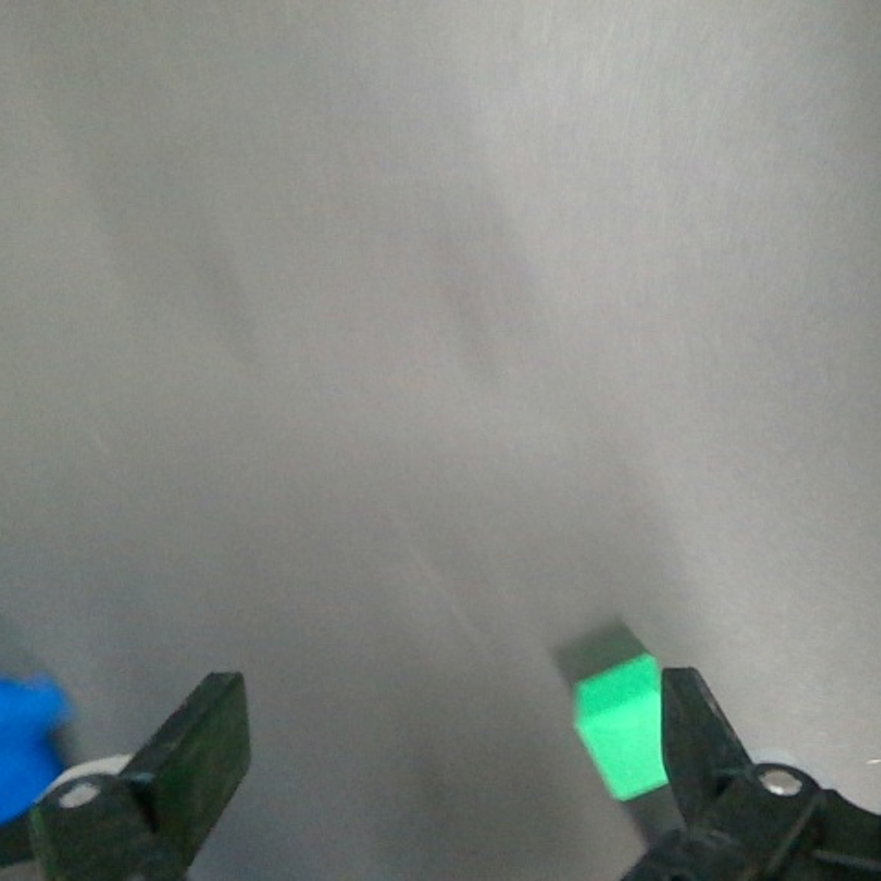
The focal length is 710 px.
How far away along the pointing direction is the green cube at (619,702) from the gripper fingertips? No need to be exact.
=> Approx. 11 cm.
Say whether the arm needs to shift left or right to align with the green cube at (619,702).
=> Looks like right.
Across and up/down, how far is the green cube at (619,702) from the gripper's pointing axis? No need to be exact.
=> You'd move 6 cm to the right and 5 cm down.
